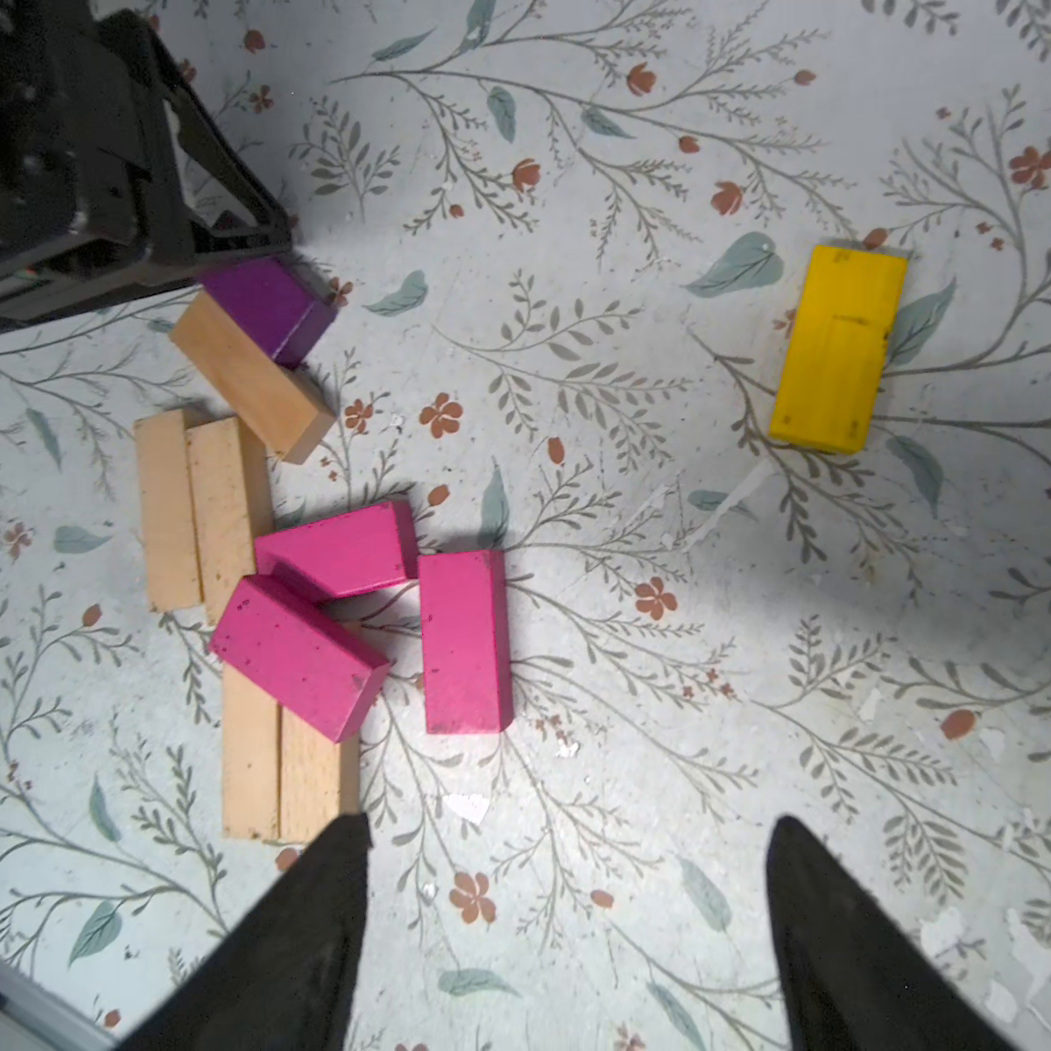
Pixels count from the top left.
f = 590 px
Q: Going sideways from the right border of the picture to the purple block at pixel (271, 305), would the path cross the yellow block at pixel (836, 351)'s horizontal position?
[A] no
[B] yes
A: B
Q: Of the purple block at pixel (271, 305) or the yellow block at pixel (836, 351), which one would someone be wrong to call the one on the right in this photo?
[A] the yellow block
[B] the purple block
A: B
